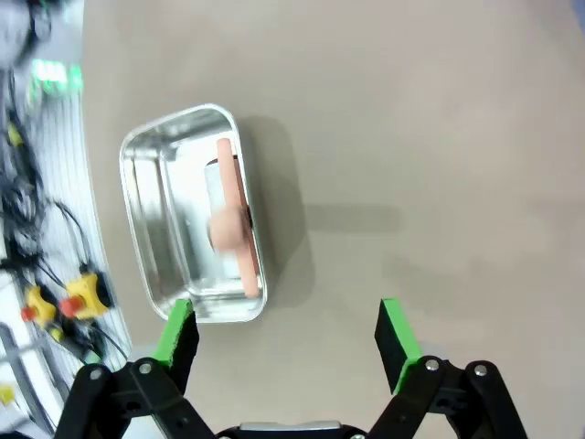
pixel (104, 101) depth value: 352 mm.
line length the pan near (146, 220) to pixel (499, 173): 335 mm.
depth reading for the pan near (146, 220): 312 mm.
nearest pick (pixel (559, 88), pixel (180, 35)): Pixel (559, 88).
